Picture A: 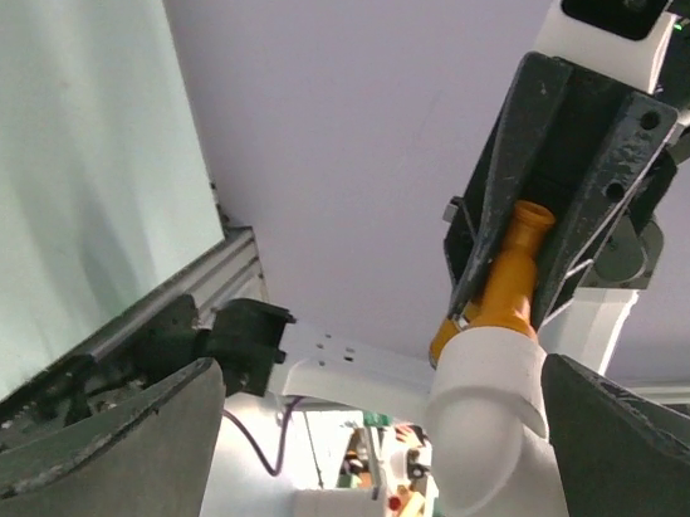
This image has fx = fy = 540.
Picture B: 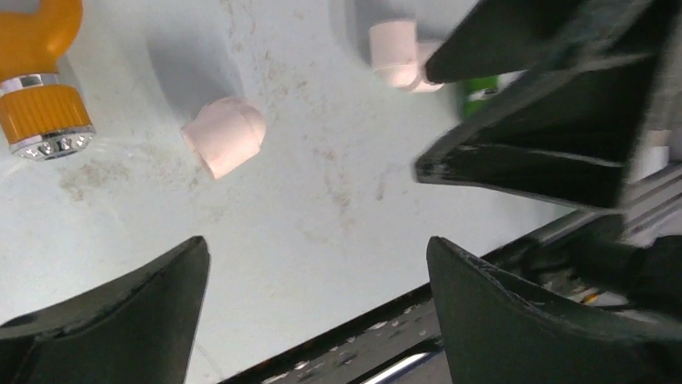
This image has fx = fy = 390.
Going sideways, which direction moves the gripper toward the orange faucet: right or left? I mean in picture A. Right.
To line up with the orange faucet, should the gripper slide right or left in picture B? Left.
